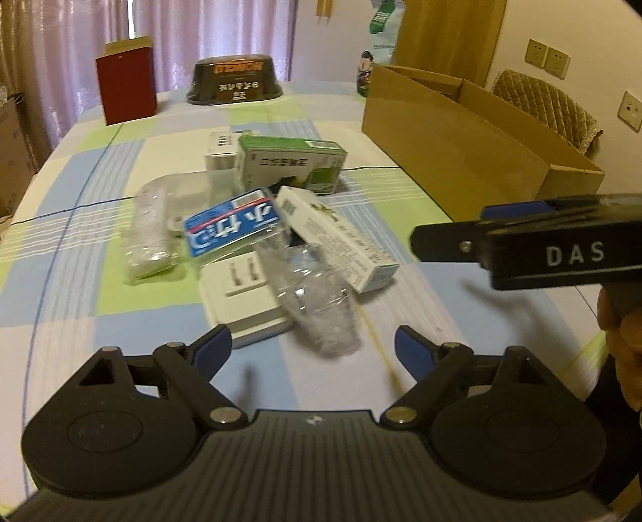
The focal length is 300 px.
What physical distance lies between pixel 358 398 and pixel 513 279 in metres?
0.14

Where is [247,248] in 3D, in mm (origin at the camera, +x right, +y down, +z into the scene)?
(-52, -6, 230)

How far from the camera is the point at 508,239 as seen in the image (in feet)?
0.27

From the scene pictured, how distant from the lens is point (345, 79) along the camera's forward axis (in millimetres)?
891

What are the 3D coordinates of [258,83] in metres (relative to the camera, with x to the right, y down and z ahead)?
(-0.115, -0.354, 0.535)

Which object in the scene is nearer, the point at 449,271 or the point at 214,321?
the point at 214,321

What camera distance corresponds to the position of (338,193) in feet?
1.13

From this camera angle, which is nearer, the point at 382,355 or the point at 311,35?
the point at 382,355

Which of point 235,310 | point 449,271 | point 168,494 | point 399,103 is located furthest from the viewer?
point 399,103

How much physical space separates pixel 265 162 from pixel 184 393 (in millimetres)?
245

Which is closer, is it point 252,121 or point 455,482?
point 455,482

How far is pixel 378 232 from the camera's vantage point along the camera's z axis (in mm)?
302

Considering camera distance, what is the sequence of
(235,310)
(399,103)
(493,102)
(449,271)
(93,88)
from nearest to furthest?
1. (235,310)
2. (449,271)
3. (399,103)
4. (493,102)
5. (93,88)

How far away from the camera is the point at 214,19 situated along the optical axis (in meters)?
1.05

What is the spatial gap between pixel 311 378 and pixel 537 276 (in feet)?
0.51

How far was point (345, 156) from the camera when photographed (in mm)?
313

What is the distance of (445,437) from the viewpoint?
49 millimetres

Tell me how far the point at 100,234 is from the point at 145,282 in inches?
3.99

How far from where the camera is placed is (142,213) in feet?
0.84

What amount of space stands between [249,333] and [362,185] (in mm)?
243

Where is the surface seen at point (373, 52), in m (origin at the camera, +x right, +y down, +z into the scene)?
(0.133, -0.462, 0.557)

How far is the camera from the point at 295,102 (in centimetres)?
56.0

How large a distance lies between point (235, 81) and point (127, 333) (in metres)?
0.52
